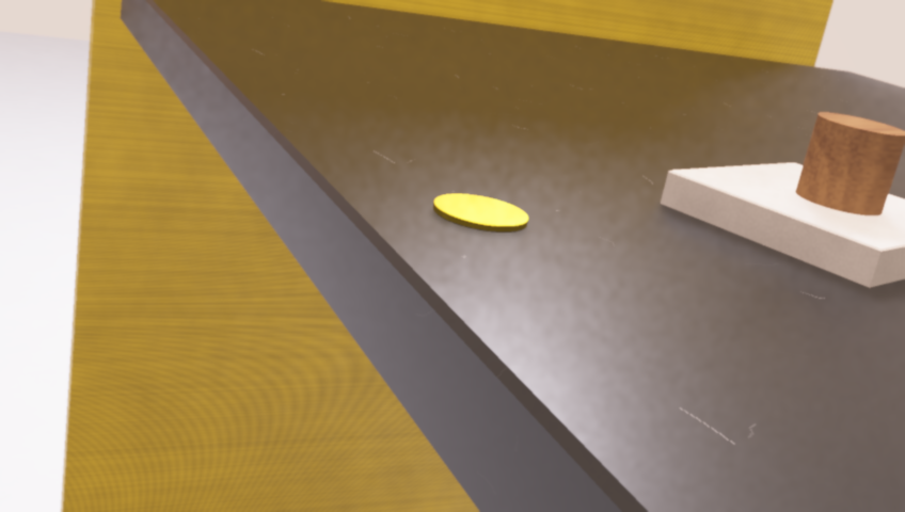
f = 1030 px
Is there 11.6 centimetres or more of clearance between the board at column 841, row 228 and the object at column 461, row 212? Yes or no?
no

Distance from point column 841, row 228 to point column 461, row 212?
10.9 centimetres

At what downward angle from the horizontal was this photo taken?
19 degrees

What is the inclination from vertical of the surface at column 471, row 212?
90 degrees

